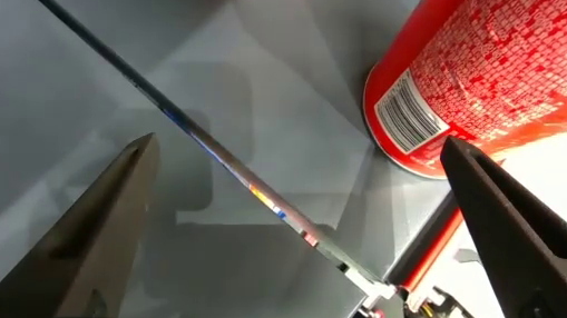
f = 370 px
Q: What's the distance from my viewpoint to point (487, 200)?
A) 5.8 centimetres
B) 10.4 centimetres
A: B)
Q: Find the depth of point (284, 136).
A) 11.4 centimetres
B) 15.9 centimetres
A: B)
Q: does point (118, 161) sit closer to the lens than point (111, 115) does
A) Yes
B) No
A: A)
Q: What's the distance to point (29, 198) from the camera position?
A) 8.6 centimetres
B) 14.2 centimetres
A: B)
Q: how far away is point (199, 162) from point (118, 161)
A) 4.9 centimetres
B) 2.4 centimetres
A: A)
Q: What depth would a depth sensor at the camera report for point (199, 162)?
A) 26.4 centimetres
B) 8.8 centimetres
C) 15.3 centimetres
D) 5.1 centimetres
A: C)
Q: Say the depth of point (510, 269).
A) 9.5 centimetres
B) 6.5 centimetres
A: A)
